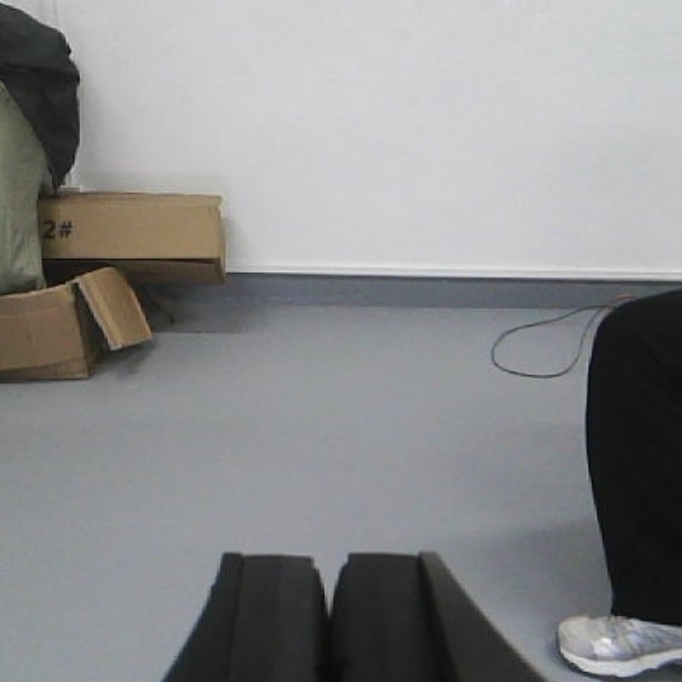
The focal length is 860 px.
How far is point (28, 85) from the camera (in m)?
2.181
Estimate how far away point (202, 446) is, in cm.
192.2
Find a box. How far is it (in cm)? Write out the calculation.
Pixel: (165, 238)
Edge pixels: (131, 193), (131, 280)
Span in the image = 280 - 193 = 87 px
True span ≈ 24.1 cm
Distance from the camera = focal length * true span / span in the image = 860 * 24.1 / 87 = 238.2 cm
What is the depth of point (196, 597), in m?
1.451
